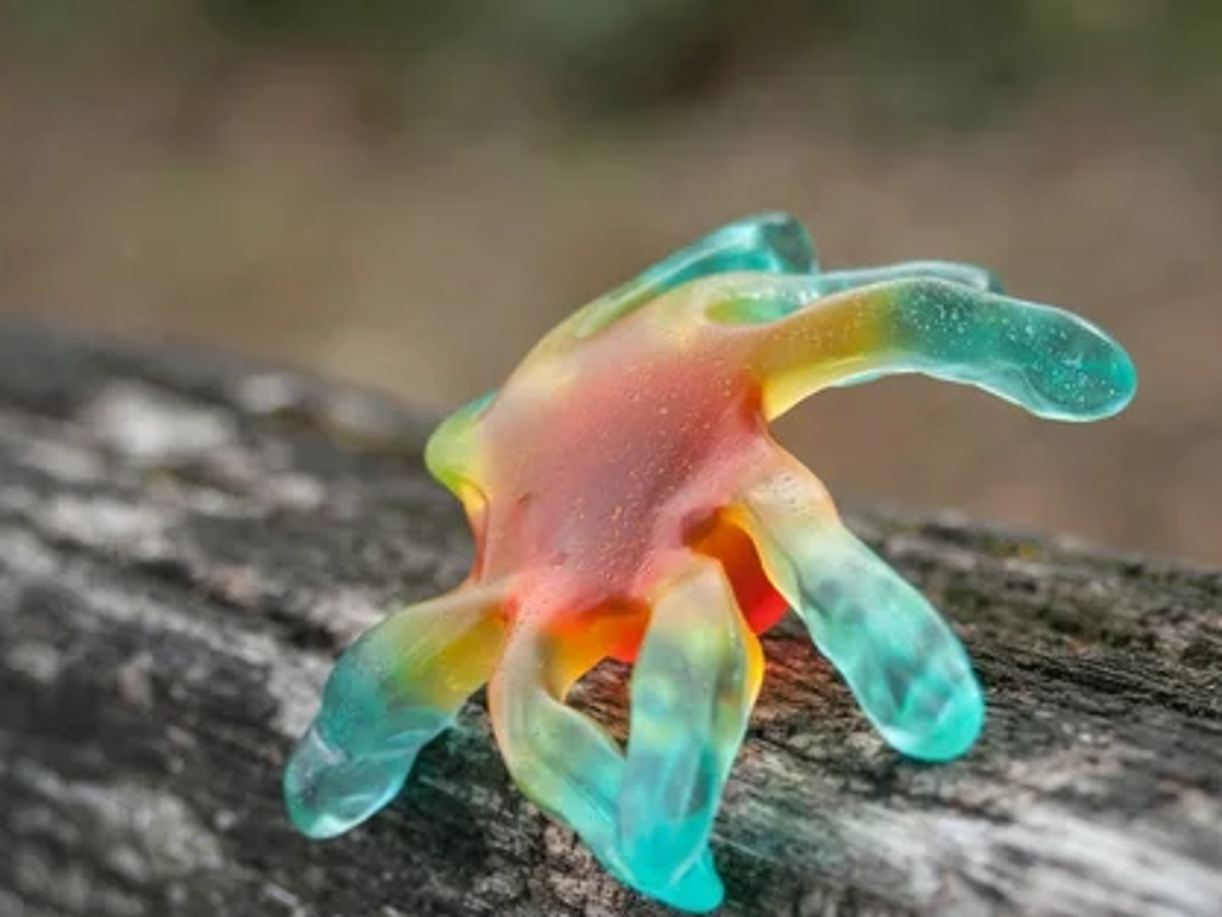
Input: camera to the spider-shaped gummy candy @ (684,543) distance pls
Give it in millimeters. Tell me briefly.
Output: Close to 175 mm.
